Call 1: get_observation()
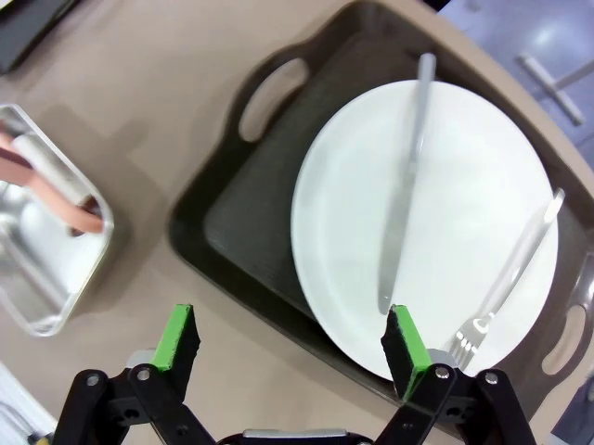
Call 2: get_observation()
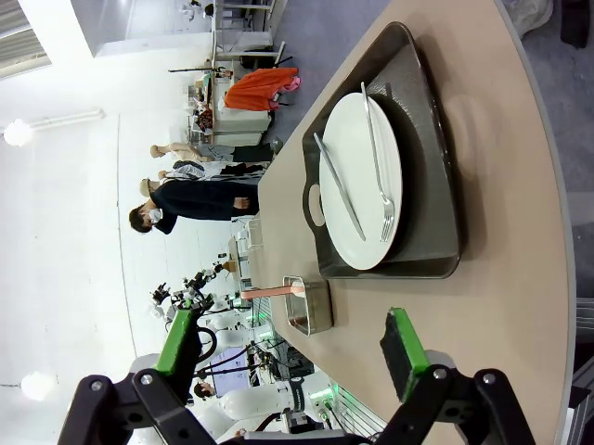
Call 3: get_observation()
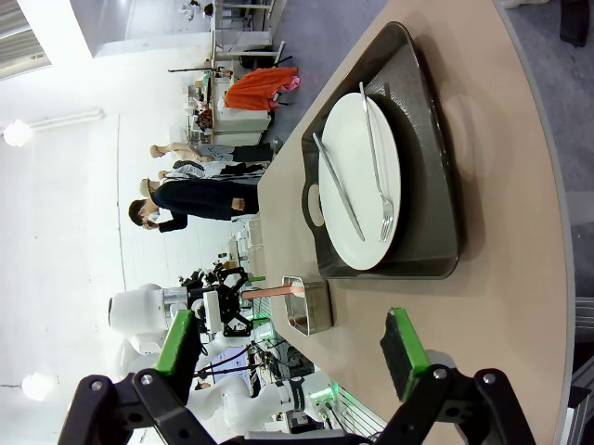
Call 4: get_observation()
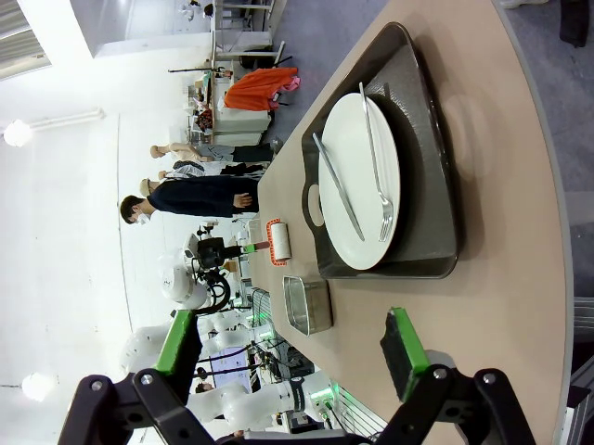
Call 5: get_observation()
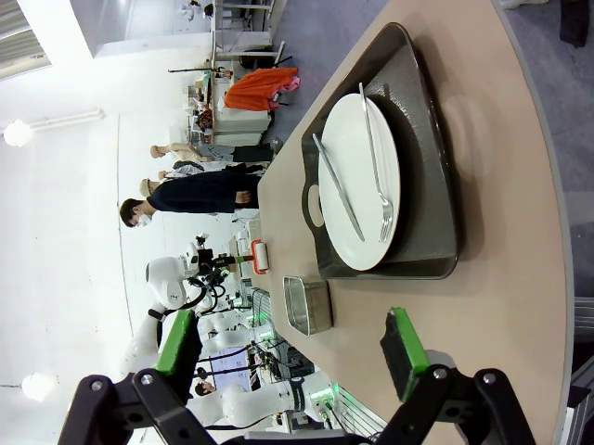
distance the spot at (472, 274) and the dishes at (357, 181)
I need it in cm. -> 23.7 cm
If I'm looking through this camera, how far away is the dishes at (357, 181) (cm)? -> 49.2 cm
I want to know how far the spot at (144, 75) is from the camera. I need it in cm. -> 365.7 cm
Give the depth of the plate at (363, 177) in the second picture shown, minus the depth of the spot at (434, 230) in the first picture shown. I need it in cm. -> 21.7 cm
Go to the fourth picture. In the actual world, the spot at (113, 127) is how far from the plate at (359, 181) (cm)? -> 465.9 cm
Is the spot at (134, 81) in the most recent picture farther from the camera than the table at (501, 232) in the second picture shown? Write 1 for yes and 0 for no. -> 1
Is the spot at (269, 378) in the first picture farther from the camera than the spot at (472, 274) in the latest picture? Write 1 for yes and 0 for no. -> 0
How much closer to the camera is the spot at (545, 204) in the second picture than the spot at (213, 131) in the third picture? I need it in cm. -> 384.8 cm
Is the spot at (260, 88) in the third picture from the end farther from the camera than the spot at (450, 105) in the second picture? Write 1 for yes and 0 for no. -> 1
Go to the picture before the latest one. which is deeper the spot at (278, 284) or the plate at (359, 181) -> the spot at (278, 284)
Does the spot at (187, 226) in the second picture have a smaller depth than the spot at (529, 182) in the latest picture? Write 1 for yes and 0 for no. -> 0
